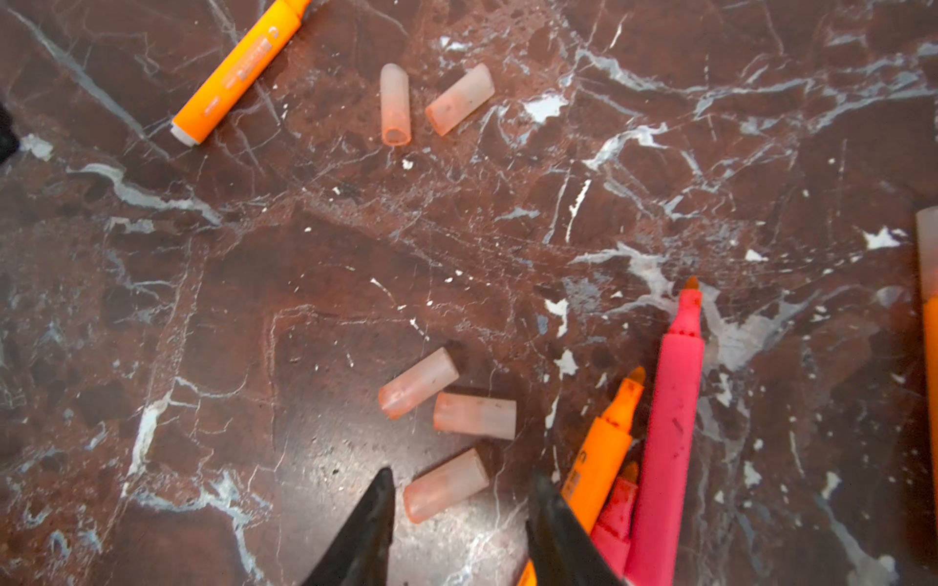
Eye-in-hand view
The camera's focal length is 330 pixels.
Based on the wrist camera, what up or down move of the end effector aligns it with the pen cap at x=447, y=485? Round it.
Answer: Down: 4 cm.
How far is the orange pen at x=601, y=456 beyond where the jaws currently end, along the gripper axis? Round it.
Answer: 3 cm.
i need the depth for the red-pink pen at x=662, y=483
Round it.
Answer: 13 cm.
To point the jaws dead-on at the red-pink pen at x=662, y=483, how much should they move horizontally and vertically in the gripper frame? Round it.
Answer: Right: 8 cm and down: 3 cm.
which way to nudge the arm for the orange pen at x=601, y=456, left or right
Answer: Right.
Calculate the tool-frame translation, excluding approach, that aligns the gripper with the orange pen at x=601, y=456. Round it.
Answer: Right: 6 cm and down: 3 cm.
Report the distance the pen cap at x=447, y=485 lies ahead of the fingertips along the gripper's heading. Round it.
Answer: 3 cm.
